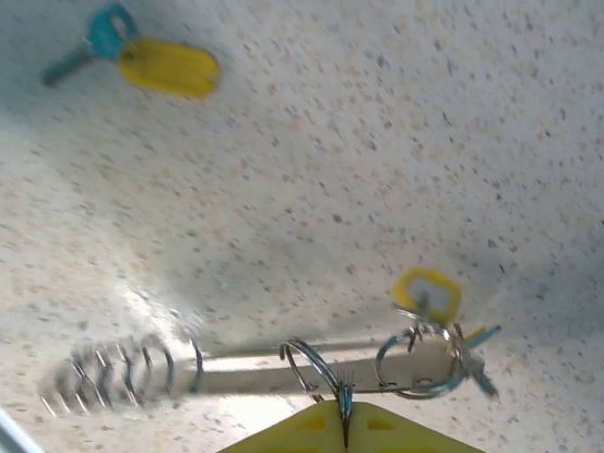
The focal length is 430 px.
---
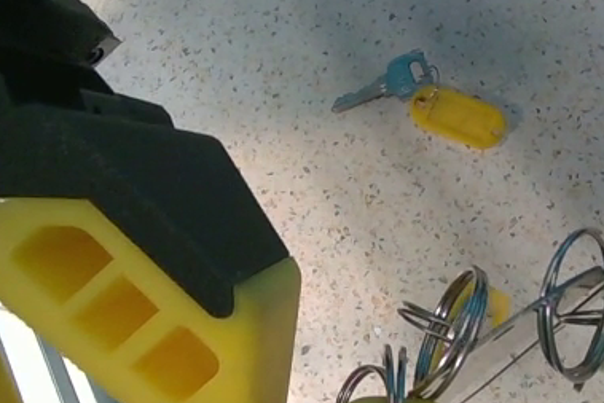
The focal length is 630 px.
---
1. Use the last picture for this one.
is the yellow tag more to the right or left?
right
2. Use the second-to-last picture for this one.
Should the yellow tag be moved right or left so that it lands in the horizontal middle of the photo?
right
